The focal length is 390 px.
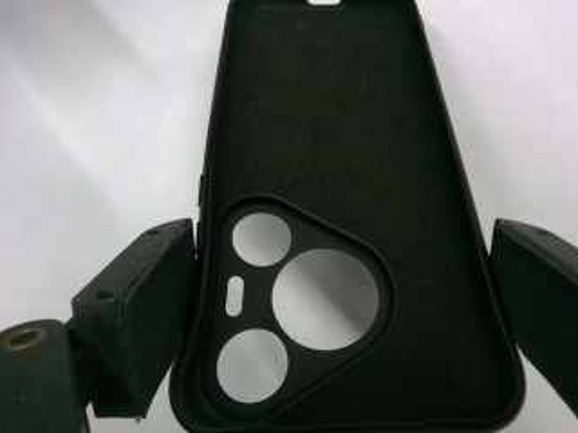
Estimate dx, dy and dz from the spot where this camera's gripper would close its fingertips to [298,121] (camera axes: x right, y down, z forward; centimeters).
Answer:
(-1.1, -3.8, 1.8)

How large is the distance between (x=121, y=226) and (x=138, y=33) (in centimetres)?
10.2

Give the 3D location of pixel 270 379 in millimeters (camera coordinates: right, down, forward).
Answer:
(-7, 60, 143)

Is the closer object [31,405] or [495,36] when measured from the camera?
[31,405]

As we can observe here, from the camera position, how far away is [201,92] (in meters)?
0.186

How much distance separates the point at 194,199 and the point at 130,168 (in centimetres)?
3.3

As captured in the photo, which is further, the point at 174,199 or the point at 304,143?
the point at 174,199

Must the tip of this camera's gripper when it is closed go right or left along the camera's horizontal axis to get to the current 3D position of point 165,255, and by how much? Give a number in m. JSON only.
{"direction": "left", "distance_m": 0.038}

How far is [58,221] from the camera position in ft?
0.565

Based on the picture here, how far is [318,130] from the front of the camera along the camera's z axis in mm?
128

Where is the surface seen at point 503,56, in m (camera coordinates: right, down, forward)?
(0.099, -0.074, 0.176)

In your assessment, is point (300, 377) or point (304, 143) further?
point (304, 143)

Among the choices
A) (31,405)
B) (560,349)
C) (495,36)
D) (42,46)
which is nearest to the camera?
(31,405)

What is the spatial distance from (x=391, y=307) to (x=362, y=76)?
0.093 metres

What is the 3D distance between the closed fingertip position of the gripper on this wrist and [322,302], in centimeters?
4.7

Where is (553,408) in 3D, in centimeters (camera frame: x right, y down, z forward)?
(9.2, 6.7, 13.1)

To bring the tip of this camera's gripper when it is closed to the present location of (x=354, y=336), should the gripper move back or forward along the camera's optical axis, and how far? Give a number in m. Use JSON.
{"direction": "forward", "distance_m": 0.034}

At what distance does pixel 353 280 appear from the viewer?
15.2 centimetres

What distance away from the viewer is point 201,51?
193mm

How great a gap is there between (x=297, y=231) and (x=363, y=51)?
9.4 centimetres

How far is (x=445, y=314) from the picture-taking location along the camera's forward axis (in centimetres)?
9.0

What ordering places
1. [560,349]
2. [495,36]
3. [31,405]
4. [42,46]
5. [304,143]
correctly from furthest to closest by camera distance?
[42,46] → [495,36] → [304,143] → [560,349] → [31,405]

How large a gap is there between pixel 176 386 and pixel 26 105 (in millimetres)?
175

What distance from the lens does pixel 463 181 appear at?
11.2 centimetres

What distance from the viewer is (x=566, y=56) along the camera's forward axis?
173 mm

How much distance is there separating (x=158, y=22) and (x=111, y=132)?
0.065m

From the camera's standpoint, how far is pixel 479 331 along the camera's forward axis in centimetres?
8.8
